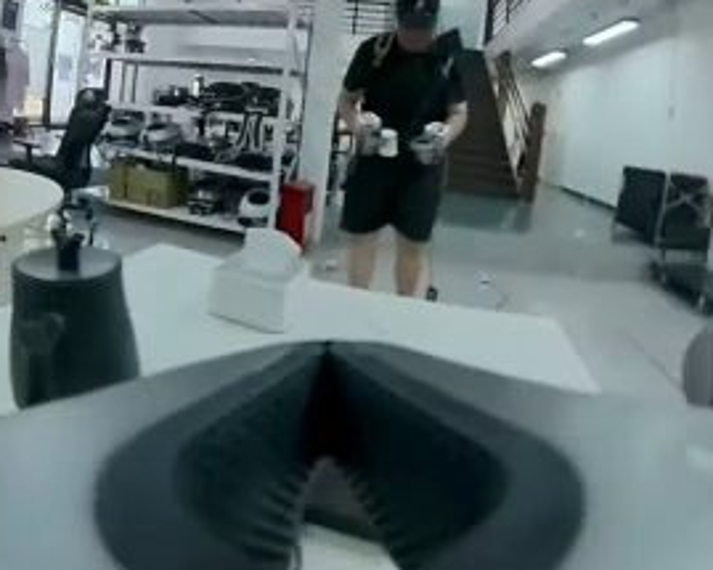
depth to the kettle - 0.3m
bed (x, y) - Can't see any bed
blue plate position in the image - No blue plate in view
